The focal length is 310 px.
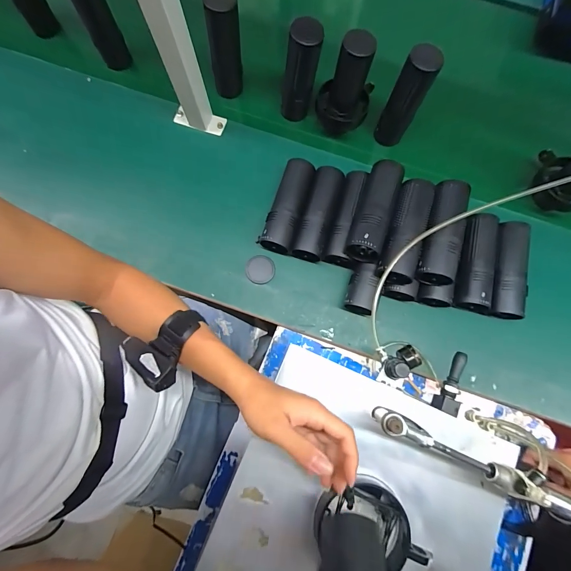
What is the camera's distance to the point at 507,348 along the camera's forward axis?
1.775 feet

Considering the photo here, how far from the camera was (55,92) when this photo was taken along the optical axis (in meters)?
0.652

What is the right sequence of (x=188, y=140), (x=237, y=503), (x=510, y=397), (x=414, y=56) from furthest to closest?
(x=188, y=140), (x=510, y=397), (x=414, y=56), (x=237, y=503)

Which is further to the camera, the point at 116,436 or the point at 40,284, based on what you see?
the point at 116,436

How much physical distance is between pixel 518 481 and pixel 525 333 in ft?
1.104

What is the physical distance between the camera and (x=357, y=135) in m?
0.627

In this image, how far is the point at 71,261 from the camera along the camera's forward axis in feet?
1.063

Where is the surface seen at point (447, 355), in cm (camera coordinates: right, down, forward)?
(28.4, 12.3, 53.4)

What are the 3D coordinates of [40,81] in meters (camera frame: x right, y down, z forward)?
(-0.520, -0.434, 0.649)

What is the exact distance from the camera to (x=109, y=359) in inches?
14.48

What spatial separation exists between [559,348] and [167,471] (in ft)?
2.269

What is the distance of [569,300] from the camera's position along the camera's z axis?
54.4 centimetres

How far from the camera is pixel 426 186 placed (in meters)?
0.477

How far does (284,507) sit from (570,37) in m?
1.029

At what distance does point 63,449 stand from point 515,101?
0.964m

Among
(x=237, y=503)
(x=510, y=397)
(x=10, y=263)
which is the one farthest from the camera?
(x=510, y=397)

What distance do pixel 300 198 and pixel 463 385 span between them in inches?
16.82

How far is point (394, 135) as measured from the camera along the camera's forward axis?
59.8cm

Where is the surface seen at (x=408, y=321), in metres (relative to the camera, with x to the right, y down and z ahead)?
(0.221, 0.065, 0.551)

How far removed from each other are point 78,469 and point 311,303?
37.9 cm

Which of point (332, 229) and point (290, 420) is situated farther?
point (332, 229)

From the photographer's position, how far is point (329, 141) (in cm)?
61.9
